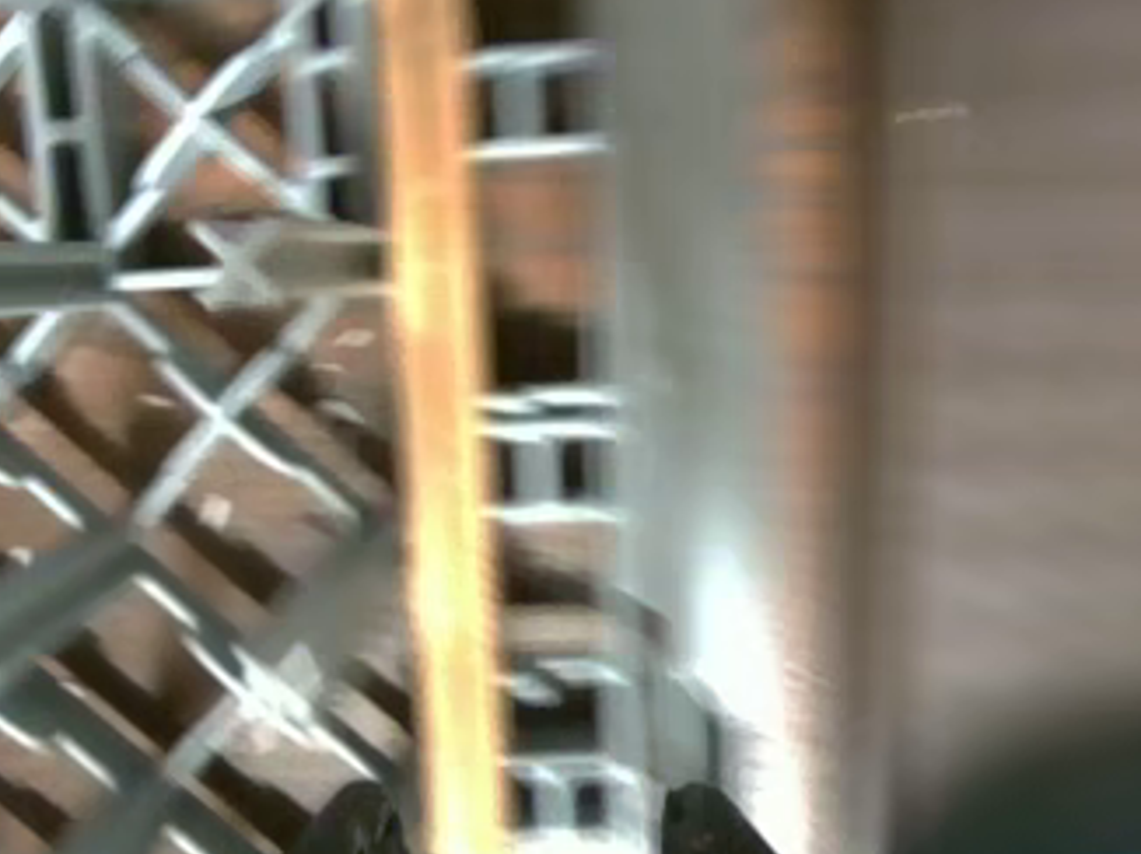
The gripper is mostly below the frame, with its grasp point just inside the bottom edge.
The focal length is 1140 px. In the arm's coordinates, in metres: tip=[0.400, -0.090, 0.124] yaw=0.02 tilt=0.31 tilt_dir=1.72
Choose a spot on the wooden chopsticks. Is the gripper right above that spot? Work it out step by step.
Wooden chopsticks: pixel (435, 446)
Spot straight below the gripper: (534, 537)
Error right in the image ~ -0.018 m
Error up in the image ~ 0.018 m
Image right, in the arm's axes = (cos(yaw), sin(yaw)) = (cos(0.02), sin(0.02)) = (1.000, 0.020)
Image up, in the arm's axes = (-sin(yaw), cos(yaw)) = (-0.020, 1.000)
Move = error right * image right + error up * image up = -0.018 * (1.000, 0.020) + 0.018 * (-0.020, 1.000) = (-0.018, 0.018) m
Target = tip + move = (0.400, -0.090) + (-0.018, 0.018) = (0.382, -0.072) m
Distance to move = sqrt((-0.018)**2 + 0.018**2) = 0.025 m
Lined up (within 0.02 m)? 0.025 >= 0.02, so no
